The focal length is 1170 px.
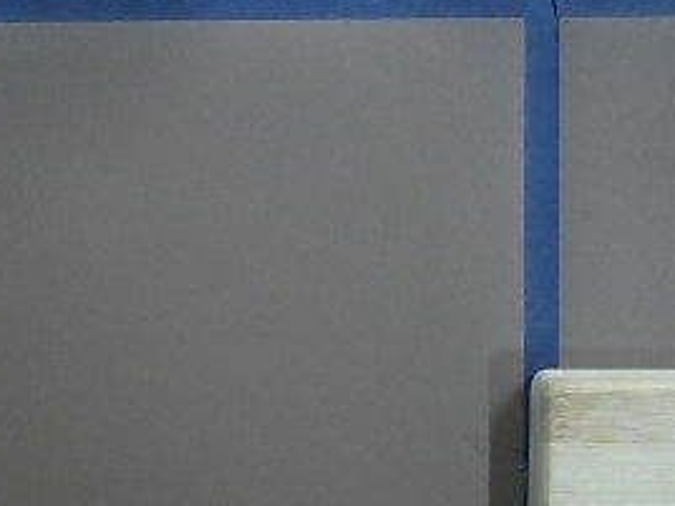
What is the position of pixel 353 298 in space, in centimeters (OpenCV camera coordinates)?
(0.5, 1.3, 33.7)

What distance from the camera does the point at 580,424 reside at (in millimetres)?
329

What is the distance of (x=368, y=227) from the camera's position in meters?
0.336

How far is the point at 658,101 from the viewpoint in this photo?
33.7 cm

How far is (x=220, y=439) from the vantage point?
0.339m

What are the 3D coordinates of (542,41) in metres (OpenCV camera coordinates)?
(0.058, -0.060, 0.334)

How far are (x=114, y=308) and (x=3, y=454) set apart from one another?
0.053 meters

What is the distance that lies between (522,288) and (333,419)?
66mm

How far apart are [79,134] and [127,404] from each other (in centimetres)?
7.9

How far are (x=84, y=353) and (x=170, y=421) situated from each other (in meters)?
0.031

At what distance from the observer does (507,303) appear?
1.113 ft

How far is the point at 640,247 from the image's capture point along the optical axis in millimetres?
340

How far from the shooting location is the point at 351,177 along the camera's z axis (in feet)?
1.098

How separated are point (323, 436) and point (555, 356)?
0.071 metres

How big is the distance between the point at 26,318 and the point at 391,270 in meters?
0.106

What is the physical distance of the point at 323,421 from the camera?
1.115ft

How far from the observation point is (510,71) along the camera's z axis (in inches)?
13.16

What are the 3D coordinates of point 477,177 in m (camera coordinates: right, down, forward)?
(0.040, -0.022, 0.336)
